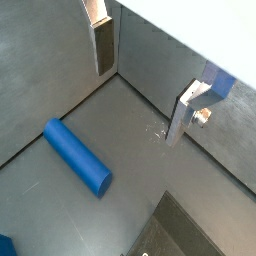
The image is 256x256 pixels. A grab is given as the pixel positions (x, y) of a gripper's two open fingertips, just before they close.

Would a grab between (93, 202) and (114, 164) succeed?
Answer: No

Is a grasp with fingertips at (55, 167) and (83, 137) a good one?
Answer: Yes

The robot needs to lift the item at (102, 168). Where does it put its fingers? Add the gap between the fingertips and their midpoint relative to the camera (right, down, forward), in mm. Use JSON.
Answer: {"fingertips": [[64, 174], [87, 144]], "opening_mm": 61, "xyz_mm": [-94, 44, 306]}

